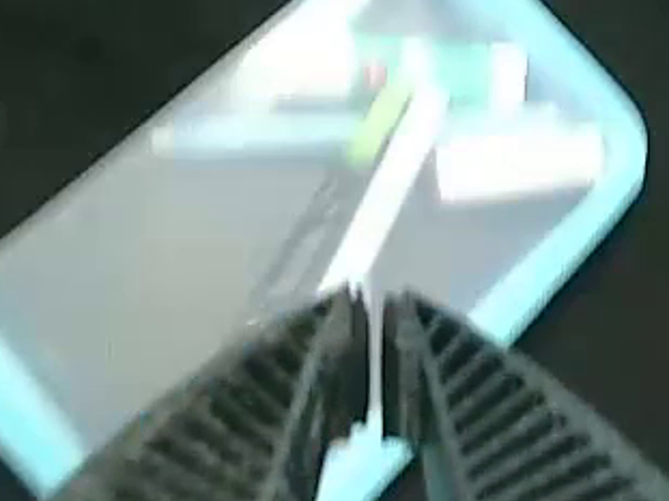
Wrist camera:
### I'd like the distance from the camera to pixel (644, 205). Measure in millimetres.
352

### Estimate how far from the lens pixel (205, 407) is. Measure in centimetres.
10.5

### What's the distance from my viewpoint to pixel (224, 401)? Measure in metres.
0.106

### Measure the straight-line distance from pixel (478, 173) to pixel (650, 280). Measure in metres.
0.075

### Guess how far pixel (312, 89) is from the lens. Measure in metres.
0.348

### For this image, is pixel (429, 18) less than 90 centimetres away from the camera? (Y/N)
Y

